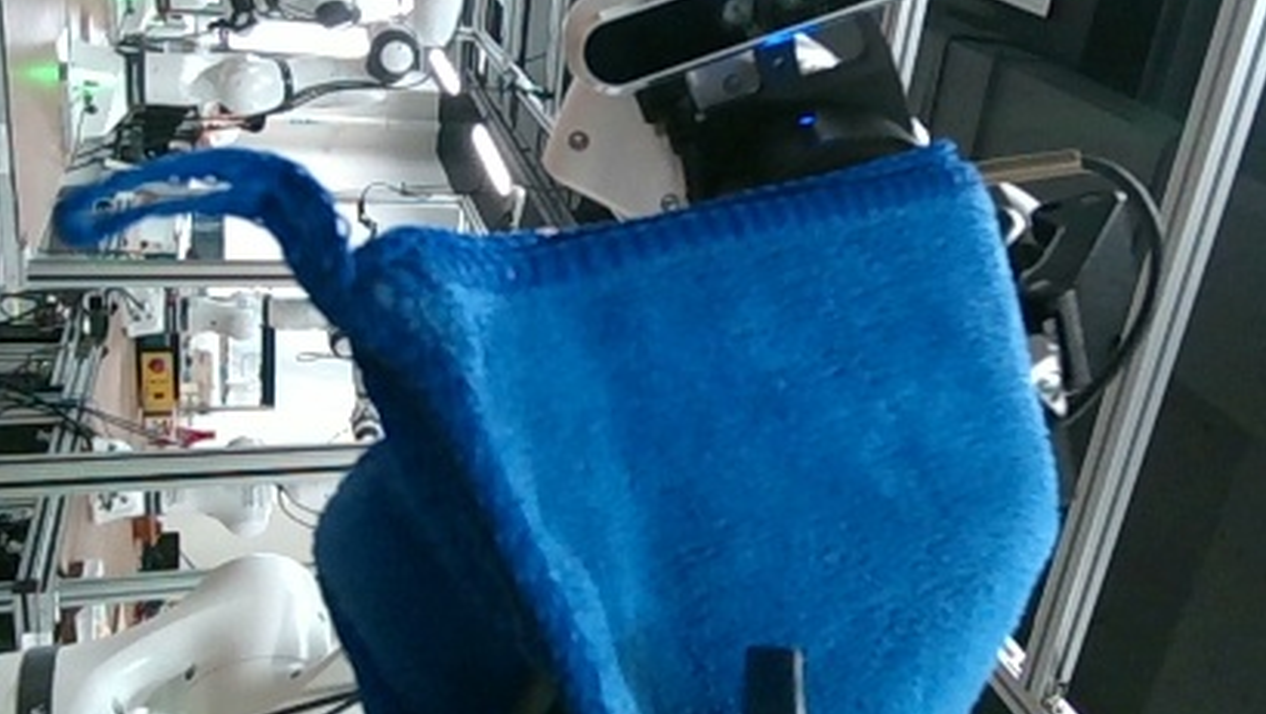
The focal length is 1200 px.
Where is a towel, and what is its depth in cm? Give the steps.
Location: (690, 437)
Opposite edges: (346, 641), (1001, 255)
Apparent size = √((1001 − 346)² + (641 − 255)²) = 760 px
Real size ≈ 10.4 cm
Distance from the camera = focal length × real size ÷ apparent size = 1200 × 10.4 ÷ 760 = 16.4 cm
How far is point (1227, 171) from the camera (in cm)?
108.6
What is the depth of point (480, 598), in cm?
14.4
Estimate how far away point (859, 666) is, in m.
0.156
